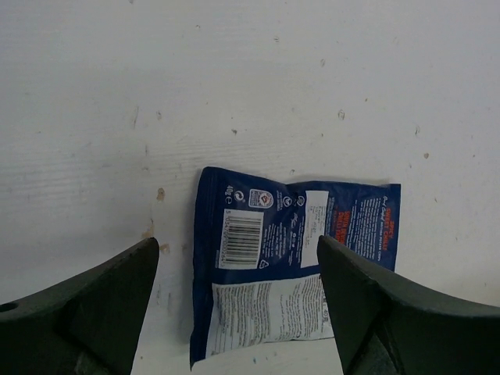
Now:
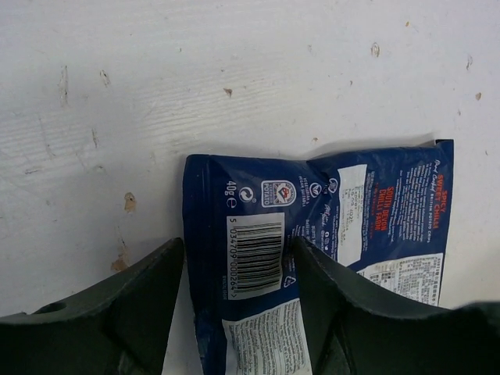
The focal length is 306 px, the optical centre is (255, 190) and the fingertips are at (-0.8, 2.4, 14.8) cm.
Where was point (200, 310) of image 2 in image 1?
[197, 275]
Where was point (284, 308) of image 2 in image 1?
[258, 286]
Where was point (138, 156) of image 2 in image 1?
[171, 165]
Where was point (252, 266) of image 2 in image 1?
[238, 245]
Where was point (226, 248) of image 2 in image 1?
[221, 231]
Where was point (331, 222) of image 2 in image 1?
[298, 226]
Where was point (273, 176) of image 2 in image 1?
[258, 187]
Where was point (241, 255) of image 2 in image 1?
[230, 236]
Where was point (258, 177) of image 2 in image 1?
[248, 186]
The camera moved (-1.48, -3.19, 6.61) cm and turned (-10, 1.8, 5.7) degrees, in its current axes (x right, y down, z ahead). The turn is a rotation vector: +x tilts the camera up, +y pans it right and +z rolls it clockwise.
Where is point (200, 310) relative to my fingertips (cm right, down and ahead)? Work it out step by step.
Match in image 1: (197, 275)
Lens distortion: small
With the camera's turn undone = (197, 275) rotated by (10, -1.8, -5.7) degrees = (195, 226)
Shift in y = 226 − 310 = -84 px
Pixels from centre = 226 − 190 = 36 px
Depth = (focal length × move down − pixels from centre × move ahead) / shift = (306 × (-3.19) − 36 × 6.61) / (-84) = (-976.14 − 237.96) / (-84) = -1214.1 / (-84) = 14.5 cm
Right of the camera = (x − centre x) × depth / focal length = (200 − 255) × 14.5 / 306 = -2.6 cm
Down from the camera = (y − centre y) × depth / focal length = (310 − 190) × 14.5 / 306 = 5.7 cm
From the fingertips = (right, down, depth) − fingertips = (-2.6, 5.7, 14.5) − (-0.8, 2.4, 14.8) = (-1.8, 3.3, -0.3) cm
Between the fingers? no
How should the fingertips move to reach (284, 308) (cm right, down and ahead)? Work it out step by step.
Match in image 1: (258, 286)
Lens distortion: small
With the camera's turn undone = (258, 286) rotated by (10, -1.8, -5.7) degrees = (255, 230)
Shift in y = 230 − 308 = -78 px
Pixels from centre = 230 − 190 = 40 px
Depth = (focal length × move down − pixels from centre × move ahead) / shift = (306 × (-3.19) − 40 × 6.61) / (-78) = (-976.14 − 264.4) / (-78) = -1240.54 / (-78) = 15.9 cm
Right of the camera = (x − centre x) × depth / focal length = (284 − 255) × 15.9 / 306 = 1.5 cm
Down from the camera = (y − centre y) × depth / focal length = (308 − 190) × 15.9 / 306 = 6.1 cm
From the fingertips = (right, down, depth) − fingertips = (1.5, 6.1, 15.9) − (-0.8, 2.4, 14.8) = (2.3, 3.7, 1.1) cm
Between the fingers? no
